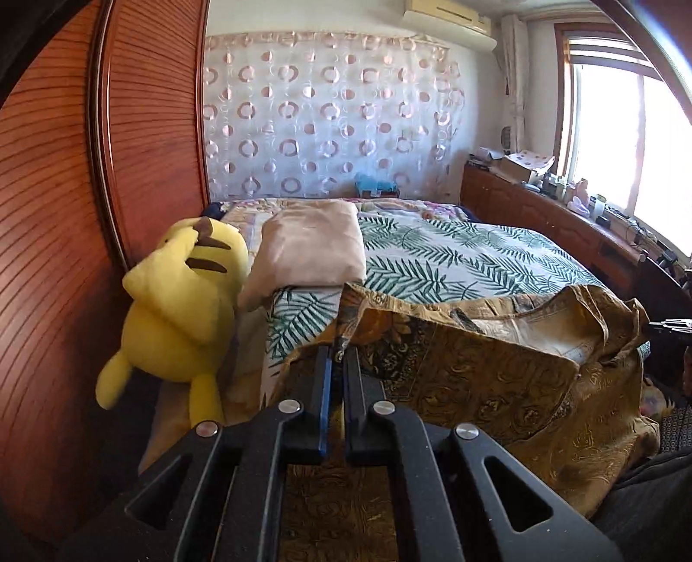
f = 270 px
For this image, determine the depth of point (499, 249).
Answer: Around 0.459m.
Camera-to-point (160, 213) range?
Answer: Approximately 0.689m.
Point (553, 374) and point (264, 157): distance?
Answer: Around 2.138m.
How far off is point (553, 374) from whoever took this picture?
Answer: Its depth is about 0.130m.
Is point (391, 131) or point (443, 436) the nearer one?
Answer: Point (443, 436) is closer to the camera.
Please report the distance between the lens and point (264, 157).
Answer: 1.829m or so.
